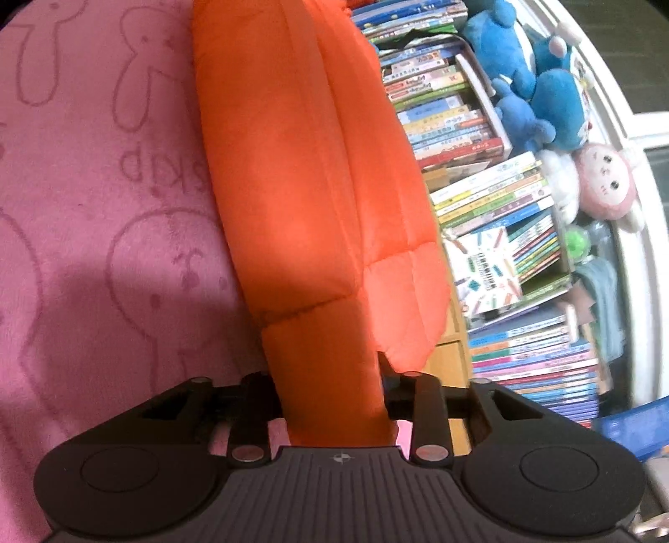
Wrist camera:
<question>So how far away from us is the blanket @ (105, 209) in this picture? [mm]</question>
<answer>That's 84 mm.</answer>
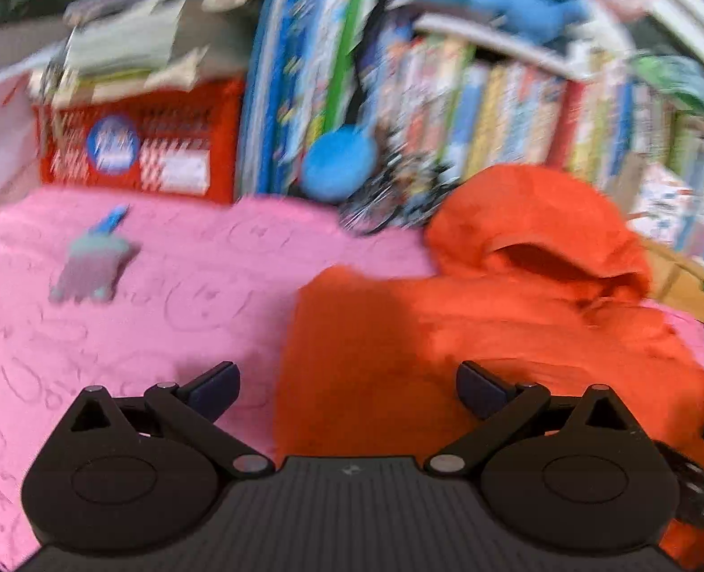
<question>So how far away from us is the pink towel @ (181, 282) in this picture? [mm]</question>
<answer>That's 225 mm.</answer>
